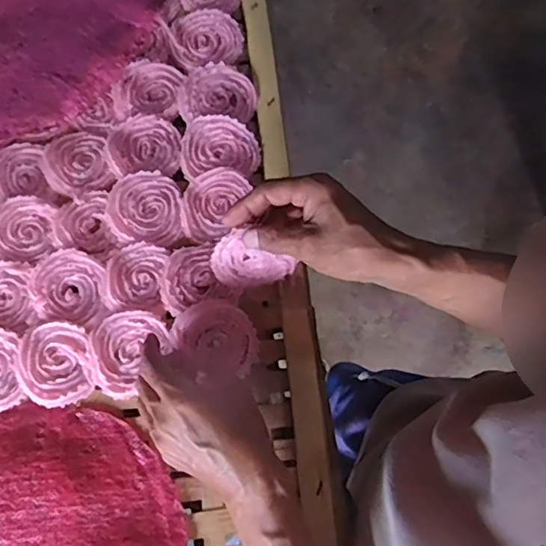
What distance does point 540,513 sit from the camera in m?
0.280

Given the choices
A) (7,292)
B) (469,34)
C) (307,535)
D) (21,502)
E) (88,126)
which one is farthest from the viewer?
(469,34)

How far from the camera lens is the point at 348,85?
5.155 feet

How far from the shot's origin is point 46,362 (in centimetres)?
48.8

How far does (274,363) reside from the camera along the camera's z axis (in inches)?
20.19

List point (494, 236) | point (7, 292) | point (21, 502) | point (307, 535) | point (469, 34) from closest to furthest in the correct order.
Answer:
1. point (307, 535)
2. point (21, 502)
3. point (7, 292)
4. point (494, 236)
5. point (469, 34)

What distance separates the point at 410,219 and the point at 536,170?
1.218 feet

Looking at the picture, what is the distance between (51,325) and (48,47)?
0.297 meters

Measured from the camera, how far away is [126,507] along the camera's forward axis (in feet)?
1.507

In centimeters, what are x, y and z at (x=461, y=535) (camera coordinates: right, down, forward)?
(11.6, 16.2, 33.9)

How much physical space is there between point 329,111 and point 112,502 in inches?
50.31

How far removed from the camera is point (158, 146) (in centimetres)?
54.9

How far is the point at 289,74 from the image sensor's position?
1.598 metres

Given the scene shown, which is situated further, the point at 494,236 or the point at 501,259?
the point at 494,236

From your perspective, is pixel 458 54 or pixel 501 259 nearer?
pixel 501 259

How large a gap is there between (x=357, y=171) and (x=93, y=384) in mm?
1147

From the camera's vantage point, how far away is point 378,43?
5.341 feet

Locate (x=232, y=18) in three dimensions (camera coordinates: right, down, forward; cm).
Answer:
(-4.3, -27.6, 59.4)

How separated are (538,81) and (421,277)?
54.85 inches

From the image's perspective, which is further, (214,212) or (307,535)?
(214,212)

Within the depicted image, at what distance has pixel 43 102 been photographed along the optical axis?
0.556 m

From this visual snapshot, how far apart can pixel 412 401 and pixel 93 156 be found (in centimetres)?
42.3

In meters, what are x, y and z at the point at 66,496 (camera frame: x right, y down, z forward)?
(-0.172, 0.186, 0.457)
